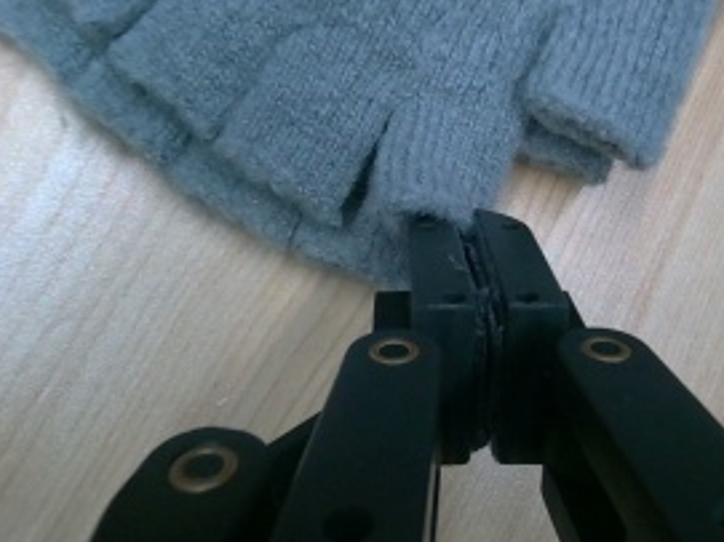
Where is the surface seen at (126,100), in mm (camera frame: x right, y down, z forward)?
(-42, -31, 109)

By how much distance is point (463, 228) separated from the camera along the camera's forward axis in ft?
0.316

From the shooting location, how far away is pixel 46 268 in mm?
108

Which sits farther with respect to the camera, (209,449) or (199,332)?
(199,332)

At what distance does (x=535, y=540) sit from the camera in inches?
4.28

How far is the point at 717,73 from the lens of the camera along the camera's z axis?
12.8 centimetres

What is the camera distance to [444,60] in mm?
112

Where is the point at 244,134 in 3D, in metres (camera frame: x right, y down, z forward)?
(-0.021, -0.024, 0.106)

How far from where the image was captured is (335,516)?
51 mm

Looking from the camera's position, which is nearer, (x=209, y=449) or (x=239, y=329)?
(x=209, y=449)

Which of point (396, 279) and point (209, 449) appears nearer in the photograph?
point (209, 449)

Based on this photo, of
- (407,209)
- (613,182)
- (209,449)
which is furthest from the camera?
(613,182)

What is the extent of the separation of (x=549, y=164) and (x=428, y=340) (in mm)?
58

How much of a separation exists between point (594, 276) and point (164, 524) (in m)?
0.095

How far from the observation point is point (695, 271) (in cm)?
12.0

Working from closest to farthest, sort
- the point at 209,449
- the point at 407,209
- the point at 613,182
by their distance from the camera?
the point at 209,449 < the point at 407,209 < the point at 613,182

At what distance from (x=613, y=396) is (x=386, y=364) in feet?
0.088

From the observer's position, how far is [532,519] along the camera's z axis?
10.9 cm

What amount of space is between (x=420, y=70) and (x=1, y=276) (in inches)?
3.32

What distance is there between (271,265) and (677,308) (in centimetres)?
8.6

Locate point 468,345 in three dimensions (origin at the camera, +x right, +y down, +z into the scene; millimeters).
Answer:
(15, 10, 78)

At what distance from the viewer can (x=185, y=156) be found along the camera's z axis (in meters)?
0.109

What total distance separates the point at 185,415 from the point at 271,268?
0.099 feet
